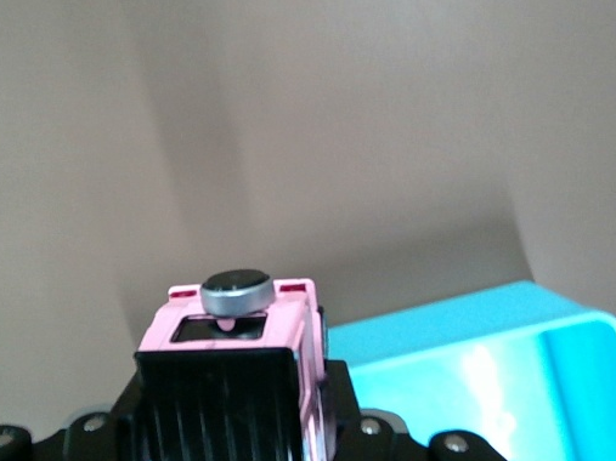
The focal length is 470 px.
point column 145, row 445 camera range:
5.0 inches
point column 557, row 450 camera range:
15.5 inches
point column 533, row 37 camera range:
13.3 inches
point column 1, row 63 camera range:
14.7 inches
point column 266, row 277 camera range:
5.6 inches
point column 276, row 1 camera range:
13.6 inches
